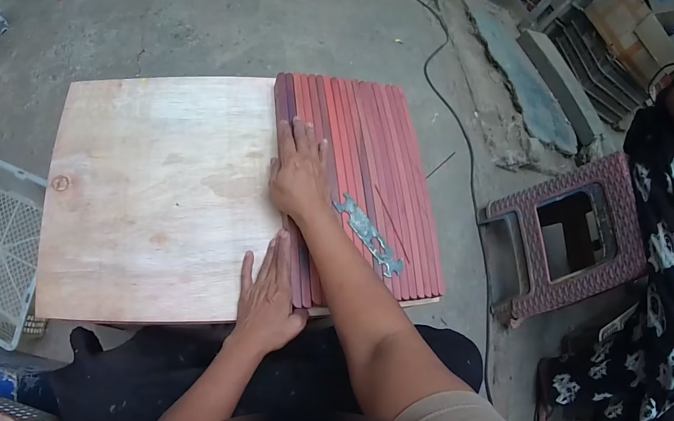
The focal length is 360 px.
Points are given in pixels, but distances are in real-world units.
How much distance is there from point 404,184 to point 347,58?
712 millimetres

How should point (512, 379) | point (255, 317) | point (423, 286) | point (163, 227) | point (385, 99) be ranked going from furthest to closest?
point (512, 379)
point (385, 99)
point (423, 286)
point (163, 227)
point (255, 317)

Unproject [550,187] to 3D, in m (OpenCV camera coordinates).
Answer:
(0.568, -0.062, 0.822)

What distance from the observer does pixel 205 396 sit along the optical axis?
0.33 meters

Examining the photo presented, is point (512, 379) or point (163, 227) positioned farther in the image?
point (512, 379)

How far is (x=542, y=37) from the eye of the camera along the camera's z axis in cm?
140.1

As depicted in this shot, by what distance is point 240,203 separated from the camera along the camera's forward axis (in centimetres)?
49.9

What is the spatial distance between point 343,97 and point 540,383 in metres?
1.08

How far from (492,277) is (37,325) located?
3.947 feet

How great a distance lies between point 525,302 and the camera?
2.866 feet

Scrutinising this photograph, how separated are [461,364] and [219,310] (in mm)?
315

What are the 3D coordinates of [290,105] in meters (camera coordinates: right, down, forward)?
(-0.069, -0.164, 0.542)

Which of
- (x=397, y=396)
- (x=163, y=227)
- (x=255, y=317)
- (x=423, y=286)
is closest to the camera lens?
(x=397, y=396)

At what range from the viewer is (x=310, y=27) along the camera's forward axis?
1.11 m

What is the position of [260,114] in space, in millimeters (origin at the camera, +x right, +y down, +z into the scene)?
(-120, -156, 559)

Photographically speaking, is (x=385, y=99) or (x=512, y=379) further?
(x=512, y=379)

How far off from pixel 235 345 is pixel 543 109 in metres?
1.48

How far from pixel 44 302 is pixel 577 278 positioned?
3.473 feet

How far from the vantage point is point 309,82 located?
0.57 meters

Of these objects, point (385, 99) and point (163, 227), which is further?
point (385, 99)

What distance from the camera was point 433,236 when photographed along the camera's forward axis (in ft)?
1.79

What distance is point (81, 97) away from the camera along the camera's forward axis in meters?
0.47

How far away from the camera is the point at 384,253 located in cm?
50.5
